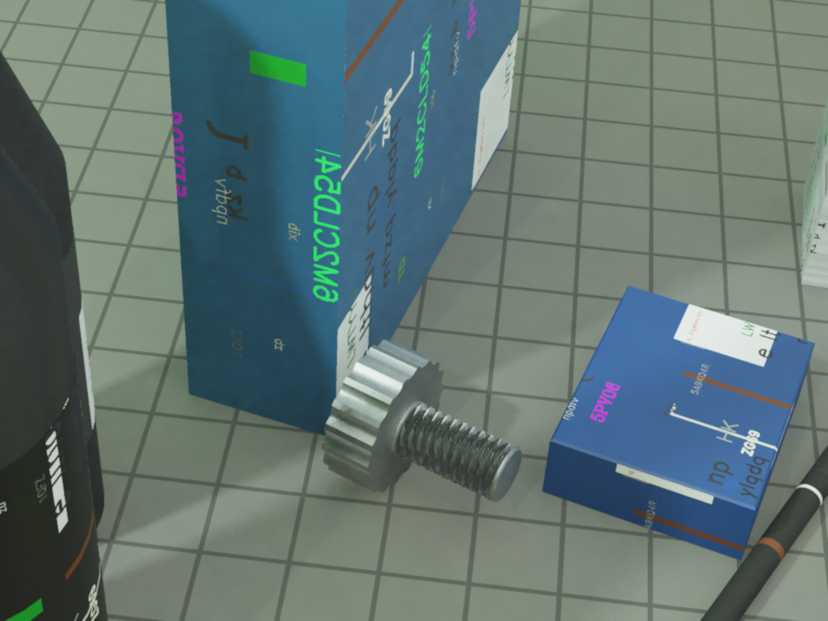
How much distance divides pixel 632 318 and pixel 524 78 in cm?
19.1

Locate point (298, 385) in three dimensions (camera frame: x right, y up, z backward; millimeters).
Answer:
(-39, -25, -557)

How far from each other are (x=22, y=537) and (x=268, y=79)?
0.544 ft

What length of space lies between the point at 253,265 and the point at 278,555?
9.4 cm

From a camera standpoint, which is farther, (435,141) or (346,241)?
(435,141)

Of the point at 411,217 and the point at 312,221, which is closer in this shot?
the point at 312,221

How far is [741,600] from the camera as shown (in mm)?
515

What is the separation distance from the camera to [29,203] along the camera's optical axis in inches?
13.57

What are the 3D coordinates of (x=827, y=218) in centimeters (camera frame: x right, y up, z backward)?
(15.6, 3.5, -61.9)

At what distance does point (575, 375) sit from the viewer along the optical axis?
0.598 metres

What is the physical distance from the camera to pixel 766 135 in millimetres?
715

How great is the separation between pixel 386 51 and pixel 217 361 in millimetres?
131

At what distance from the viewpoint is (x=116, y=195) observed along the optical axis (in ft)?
2.172

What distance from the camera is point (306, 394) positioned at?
22.00 inches

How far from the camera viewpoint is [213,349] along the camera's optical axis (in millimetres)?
561

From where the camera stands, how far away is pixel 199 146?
503 millimetres

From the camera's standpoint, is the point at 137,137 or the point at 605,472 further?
the point at 137,137
